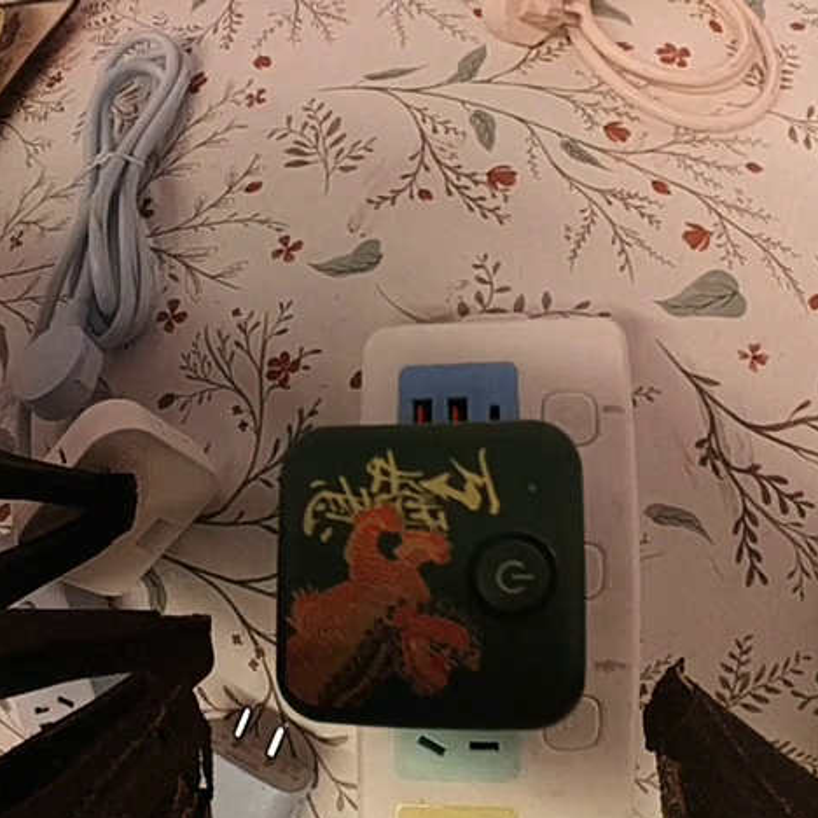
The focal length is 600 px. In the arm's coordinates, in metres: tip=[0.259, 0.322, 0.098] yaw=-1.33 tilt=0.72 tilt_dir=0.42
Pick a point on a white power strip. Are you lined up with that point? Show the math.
White power strip: at (558, 782)
Spot straight below the gripper: (427, 720)
Error right in the picture ≈ 0.026 m
Error up in the picture ≈ -0.034 m
Picture right, in the arm's axes = (cos(yaw), sin(yaw)) = (cos(-1.33), sin(-1.33)) = (0.238, -0.971)
Picture up, in the arm's axes = (-sin(yaw), cos(yaw)) = (0.971, 0.238)
Move = error right × picture right + error up × picture up = 0.026 × (0.238, -0.971) + (-0.034) × (0.971, 0.238) = (-0.027, -0.033) m
Goal = tip + move = (0.259, 0.322) + (-0.027, -0.033) = (0.232, 0.289) m
Length of the move = √((-0.027)² + (-0.033)²) = 0.043 m
Lined up (within 0.02 m)? 0.043 ≥ 0.02, so no
